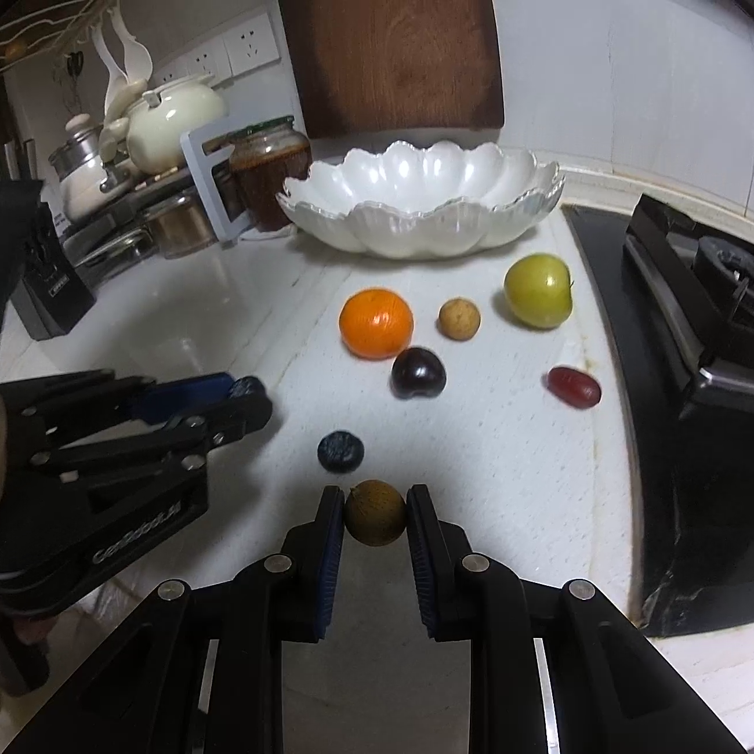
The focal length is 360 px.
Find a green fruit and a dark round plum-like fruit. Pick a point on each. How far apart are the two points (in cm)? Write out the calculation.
Green fruit: at (538, 294), depth: about 19.1 cm
Dark round plum-like fruit: at (341, 451), depth: about 16.8 cm
Gap across the image: about 14.3 cm
Depth gap = 19.1 - 16.8 = 2.3 cm
Straight-line distance = sqrt(gap across the image^2 + depth gap^2) = sqrt(14.3^2 + 2.3^2) = 14.5 cm
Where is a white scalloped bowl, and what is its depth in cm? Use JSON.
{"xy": [426, 184], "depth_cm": 39.9}
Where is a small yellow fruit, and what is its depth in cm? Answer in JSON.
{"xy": [457, 318], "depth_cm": 20.8}
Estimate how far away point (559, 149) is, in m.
0.342
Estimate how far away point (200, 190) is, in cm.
33.6
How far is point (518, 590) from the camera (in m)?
0.066
